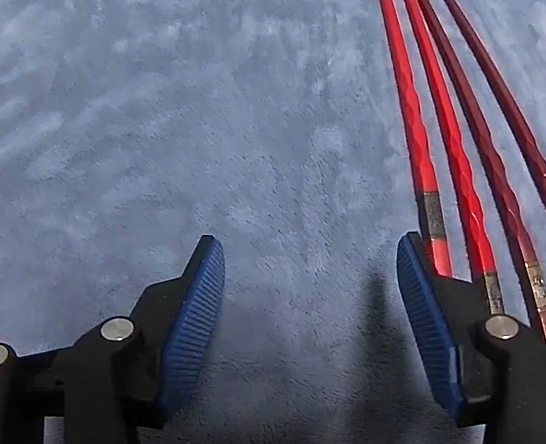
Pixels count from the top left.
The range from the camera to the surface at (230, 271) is 0.148 meters.
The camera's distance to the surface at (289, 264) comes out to 0.150 meters.
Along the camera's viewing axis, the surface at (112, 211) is 0.154 meters out.
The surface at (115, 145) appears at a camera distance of 0.165 meters.
